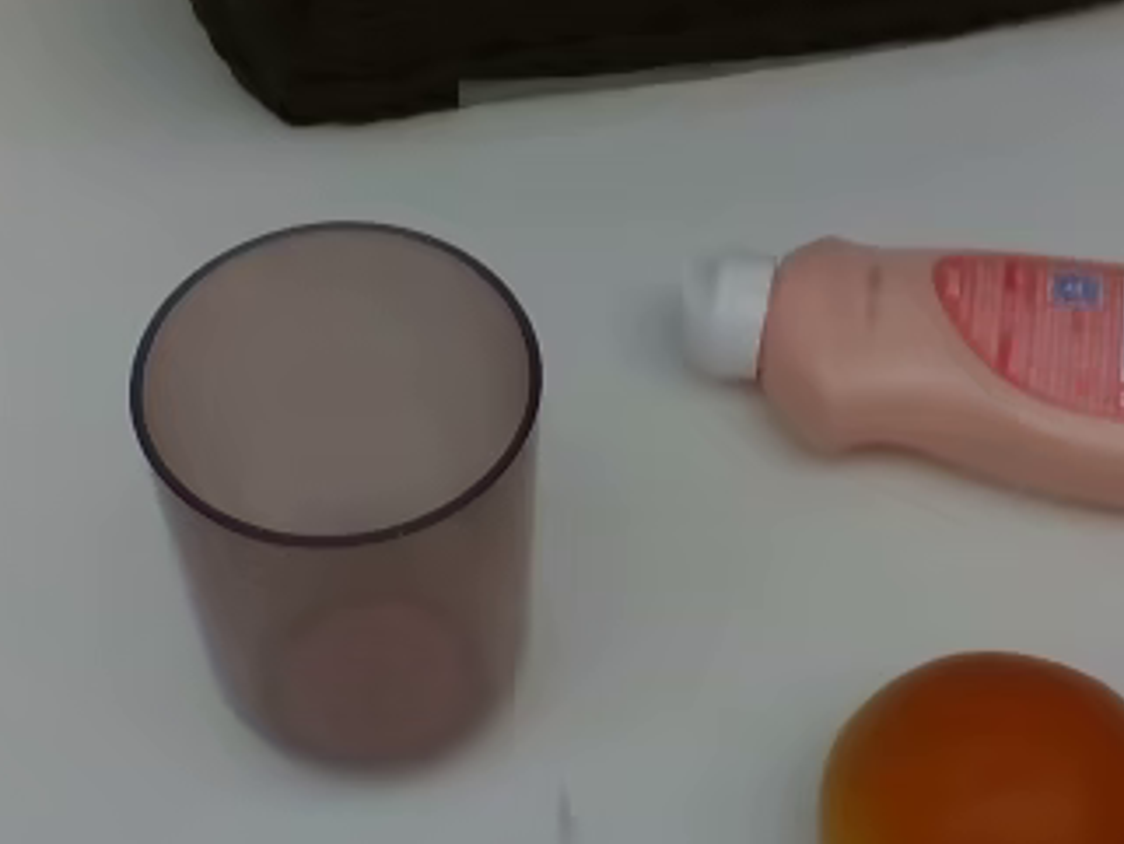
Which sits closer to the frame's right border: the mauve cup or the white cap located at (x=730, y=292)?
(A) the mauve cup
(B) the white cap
B

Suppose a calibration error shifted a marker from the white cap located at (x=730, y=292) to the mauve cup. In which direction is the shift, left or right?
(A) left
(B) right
A

